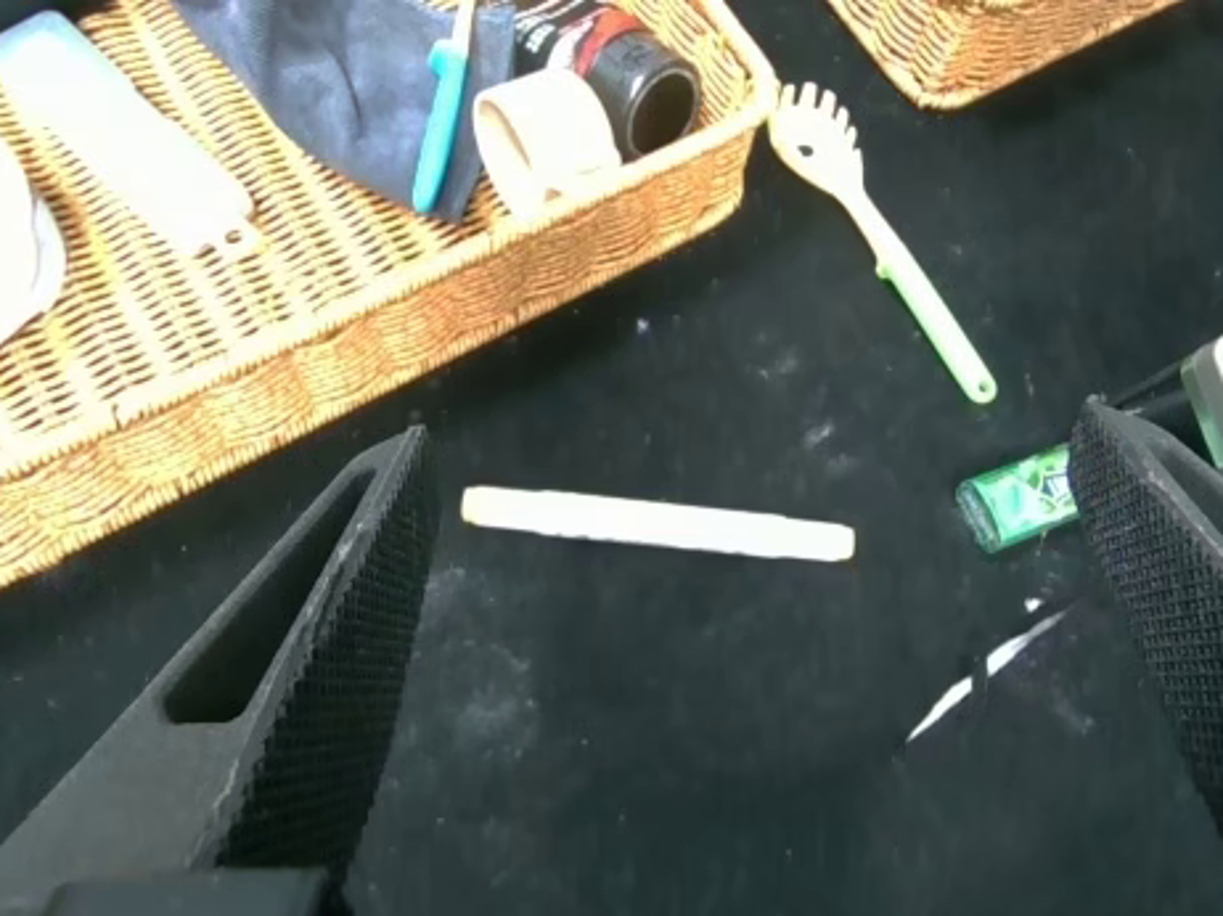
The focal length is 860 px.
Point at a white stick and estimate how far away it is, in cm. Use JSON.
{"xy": [533, 512], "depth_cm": 32.9}
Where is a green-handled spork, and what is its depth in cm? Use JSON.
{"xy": [811, 120], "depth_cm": 41.5}
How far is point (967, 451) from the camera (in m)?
0.373
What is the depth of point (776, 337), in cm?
38.1
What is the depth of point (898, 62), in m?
0.433
